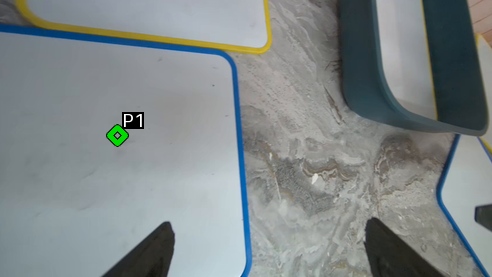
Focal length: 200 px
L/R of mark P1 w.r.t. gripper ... left
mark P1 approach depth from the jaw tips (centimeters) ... 7.2
